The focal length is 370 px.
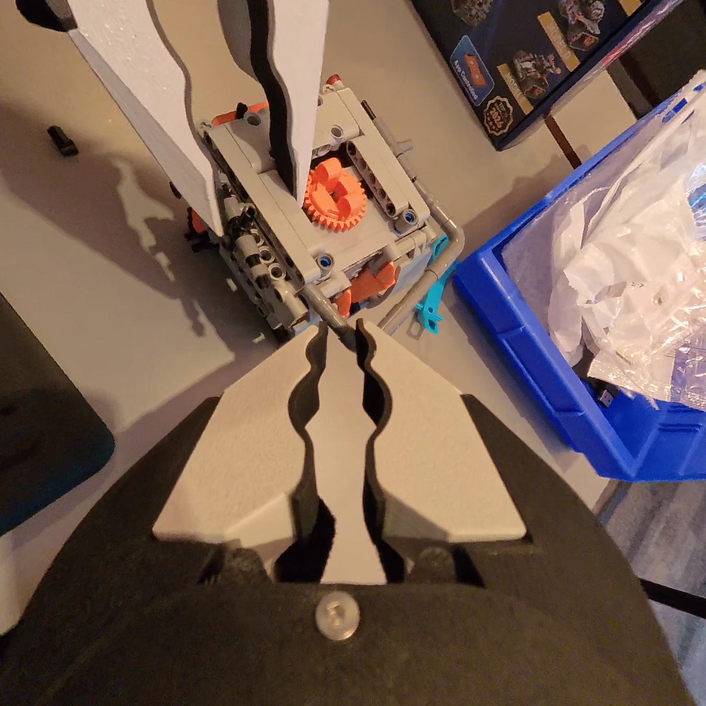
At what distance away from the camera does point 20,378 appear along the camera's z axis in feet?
0.559

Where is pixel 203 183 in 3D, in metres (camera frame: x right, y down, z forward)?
(-0.051, -0.057, 0.125)

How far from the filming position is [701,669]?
1.763 m

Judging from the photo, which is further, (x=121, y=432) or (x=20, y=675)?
(x=121, y=432)

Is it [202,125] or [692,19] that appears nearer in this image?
[202,125]

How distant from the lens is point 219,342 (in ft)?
0.745

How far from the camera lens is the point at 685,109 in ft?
0.818

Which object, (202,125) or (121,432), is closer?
(202,125)

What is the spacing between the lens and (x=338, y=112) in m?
0.165

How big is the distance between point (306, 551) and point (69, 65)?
1.079ft

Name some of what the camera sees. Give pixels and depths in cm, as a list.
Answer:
- dark printed box (569, 14): 27.8 cm

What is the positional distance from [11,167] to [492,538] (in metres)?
0.286

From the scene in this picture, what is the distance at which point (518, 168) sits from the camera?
0.379 metres

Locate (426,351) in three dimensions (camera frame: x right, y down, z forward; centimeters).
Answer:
(5.6, 0.0, 28.8)

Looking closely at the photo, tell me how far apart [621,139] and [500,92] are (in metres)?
0.124

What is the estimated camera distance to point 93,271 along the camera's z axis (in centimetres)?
20.7

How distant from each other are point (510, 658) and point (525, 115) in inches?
15.79

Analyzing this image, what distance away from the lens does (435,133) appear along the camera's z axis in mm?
342
